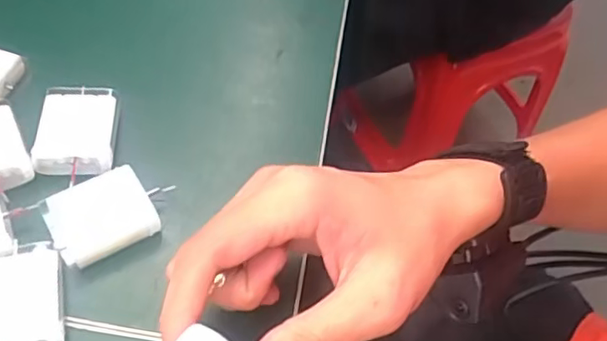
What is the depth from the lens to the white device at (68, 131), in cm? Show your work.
Opposite edges: (70, 86), (70, 175)
Real size across the view: about 5.1 cm
Size in pixels = 175 - 86 = 89 px
Focal length: about 590 px
Distance from the camera = focal length * real size / size in pixels = 590 * 5.1 / 89 = 33.8 cm
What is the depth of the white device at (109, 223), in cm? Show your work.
Opposite edges: (51, 238), (148, 192)
Real size across the view: about 5.7 cm
Size in pixels = sqrt((148 - 51)^2 + (238 - 192)^2) = 107 px
Distance from the camera = focal length * real size / size in pixels = 590 * 5.7 / 107 = 31.4 cm
